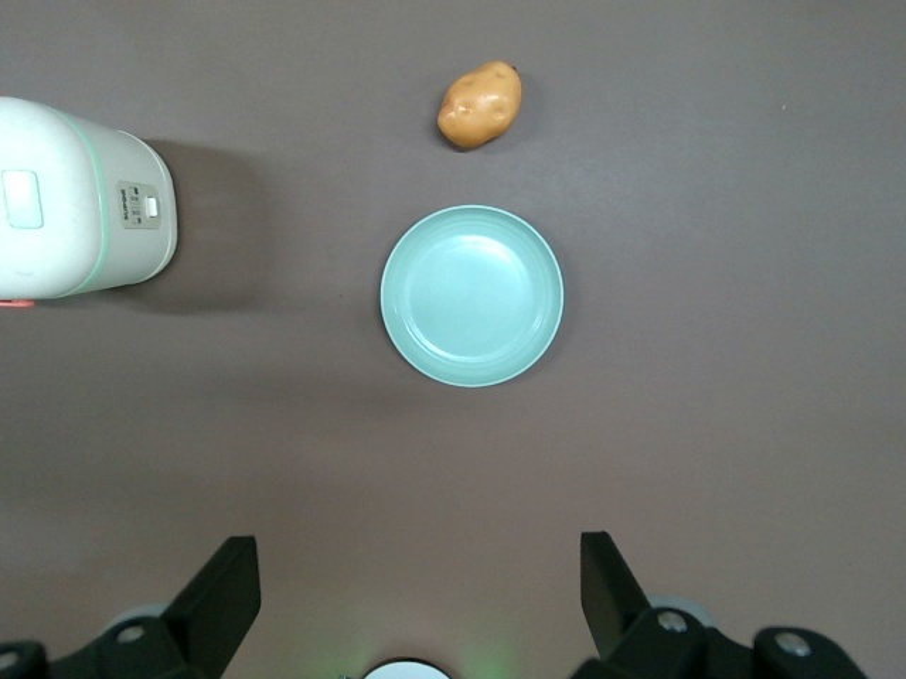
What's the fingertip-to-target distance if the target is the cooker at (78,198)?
The fingertips are 0.445 m from the cooker at (78,198).
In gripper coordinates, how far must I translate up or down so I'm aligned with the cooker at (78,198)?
The up/down move of the end effector in its own frame that lines it up with the cooker at (78,198) is 0.131 m up.
